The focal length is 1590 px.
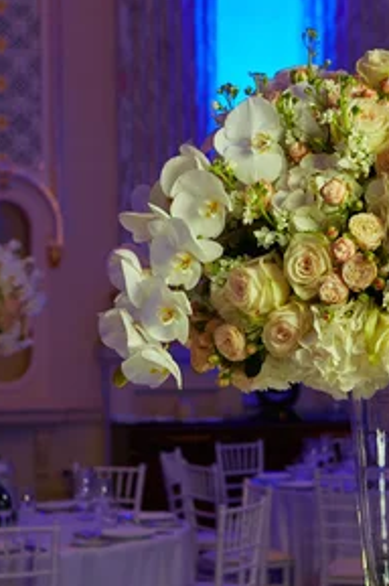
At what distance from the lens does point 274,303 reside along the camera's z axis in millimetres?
2016

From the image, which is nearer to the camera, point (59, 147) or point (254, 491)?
point (254, 491)

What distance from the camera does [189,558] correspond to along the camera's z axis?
637 cm

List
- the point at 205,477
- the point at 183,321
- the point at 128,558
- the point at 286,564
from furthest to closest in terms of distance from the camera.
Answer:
the point at 205,477 > the point at 286,564 > the point at 128,558 > the point at 183,321

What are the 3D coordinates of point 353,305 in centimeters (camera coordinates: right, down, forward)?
(20, 2, 199)

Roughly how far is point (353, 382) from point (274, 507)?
5847 millimetres

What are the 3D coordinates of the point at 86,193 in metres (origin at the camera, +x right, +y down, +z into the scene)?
(-0.72, -0.66, 10.71)

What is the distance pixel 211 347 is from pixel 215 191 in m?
0.22

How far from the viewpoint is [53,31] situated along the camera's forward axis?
1065 cm

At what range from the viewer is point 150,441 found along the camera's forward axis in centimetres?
998

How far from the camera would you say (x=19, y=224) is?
1062 centimetres

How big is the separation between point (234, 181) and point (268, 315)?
0.18m

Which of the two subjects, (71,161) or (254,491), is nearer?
(254,491)

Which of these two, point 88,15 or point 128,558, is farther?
point 88,15

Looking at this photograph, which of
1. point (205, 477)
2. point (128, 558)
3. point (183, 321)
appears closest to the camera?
point (183, 321)

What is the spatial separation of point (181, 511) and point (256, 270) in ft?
20.4

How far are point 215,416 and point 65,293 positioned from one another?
4.27 ft

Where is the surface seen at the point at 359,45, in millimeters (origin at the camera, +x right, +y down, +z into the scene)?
(1151, -1719, 11147)

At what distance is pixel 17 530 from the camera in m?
5.33

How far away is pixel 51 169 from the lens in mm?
10622

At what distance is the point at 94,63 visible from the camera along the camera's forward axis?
35.3ft

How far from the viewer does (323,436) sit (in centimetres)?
958

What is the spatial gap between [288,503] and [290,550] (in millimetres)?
229
